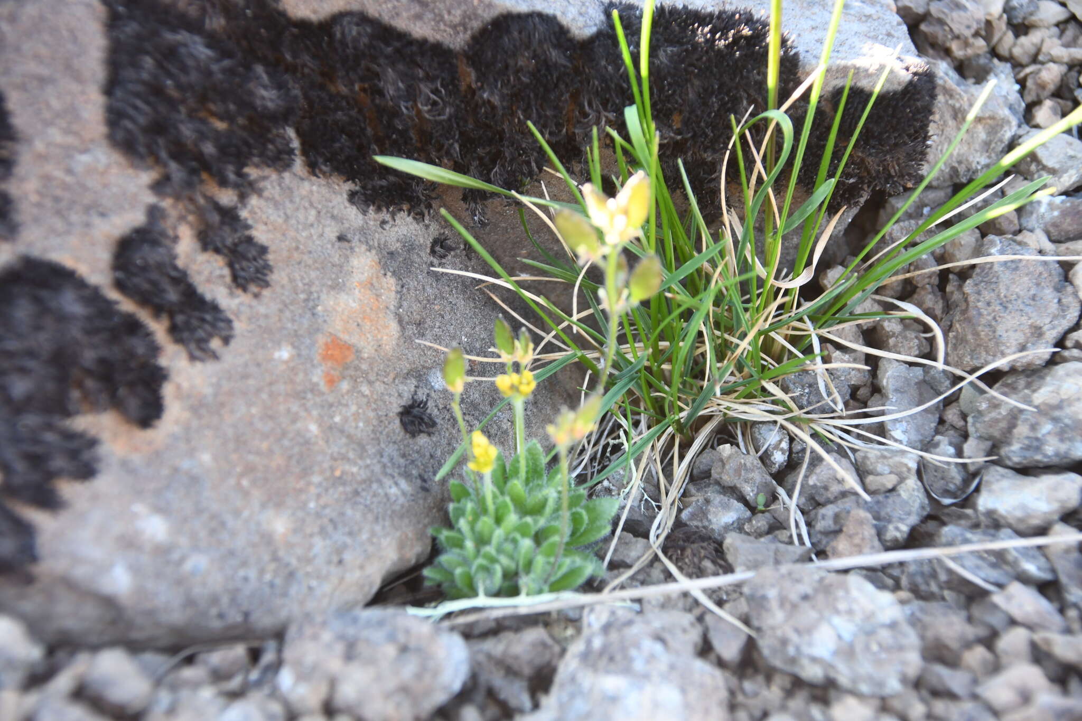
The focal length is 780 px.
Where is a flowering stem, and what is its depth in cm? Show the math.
Location: (612, 312)
Edges: (603, 392), (617, 245)
Apparent span = sqrt((617 - 603)^2 + (392 - 245)^2) = 148 px
True span: about 2.1 cm
Distance from the camera = focal length * true span / apparent span = 780 * 2.1 / 148 = 11.1 cm
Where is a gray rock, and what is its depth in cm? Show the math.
Location: (833, 631)
Edges: (745, 590), (920, 668)
Apparent span = sqrt((920 - 745)^2 + (668 - 590)^2) = 192 px
True span: about 3.1 cm
Distance from the camera = focal length * true span / apparent span = 780 * 3.1 / 192 = 12.6 cm
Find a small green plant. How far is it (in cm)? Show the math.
Location: (522, 491)
Edges: (489, 595), (639, 173)
Apparent span = sqrt((639 - 489)^2 + (595 - 173)^2) = 448 px
True span: about 8.1 cm
Distance from the camera = focal length * true span / apparent span = 780 * 8.1 / 448 = 14.1 cm
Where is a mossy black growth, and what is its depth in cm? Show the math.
Location: (168, 288)
Edges: (129, 233), (216, 357)
Apparent span = sqrt((216 - 129)^2 + (357 - 233)^2) = 151 px
True span: about 2.6 cm
Distance from the camera = focal length * true span / apparent span = 780 * 2.6 / 151 = 13.4 cm
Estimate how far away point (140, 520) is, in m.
0.12
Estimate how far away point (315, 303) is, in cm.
15.1
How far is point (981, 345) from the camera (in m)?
0.17
